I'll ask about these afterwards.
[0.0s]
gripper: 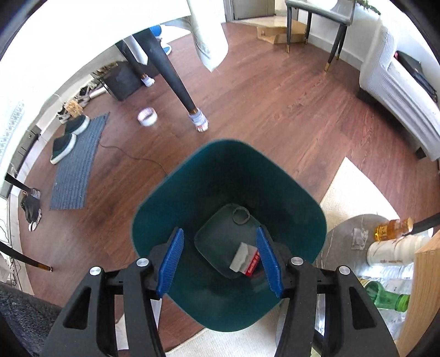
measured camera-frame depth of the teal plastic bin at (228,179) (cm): 35.5
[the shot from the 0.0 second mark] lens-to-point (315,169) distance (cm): 51.1
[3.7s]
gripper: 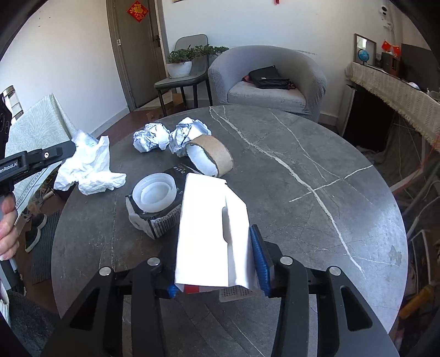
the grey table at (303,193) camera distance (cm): 16.6
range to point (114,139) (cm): 147.0
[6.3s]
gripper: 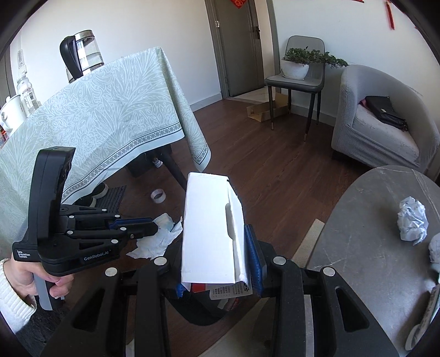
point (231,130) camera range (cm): 138.2
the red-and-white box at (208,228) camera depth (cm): 9.0
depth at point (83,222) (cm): 14.9
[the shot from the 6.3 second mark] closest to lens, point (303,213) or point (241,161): point (303,213)
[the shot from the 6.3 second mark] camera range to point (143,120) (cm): 39.8
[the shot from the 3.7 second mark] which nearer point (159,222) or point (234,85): point (159,222)
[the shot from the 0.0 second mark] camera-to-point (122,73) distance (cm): 63.2
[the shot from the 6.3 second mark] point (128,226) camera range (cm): 16.9
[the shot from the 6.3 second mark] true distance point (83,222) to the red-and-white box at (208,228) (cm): 16.8
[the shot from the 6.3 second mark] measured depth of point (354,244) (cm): 11.6
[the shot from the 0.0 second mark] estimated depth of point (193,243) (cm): 46.0
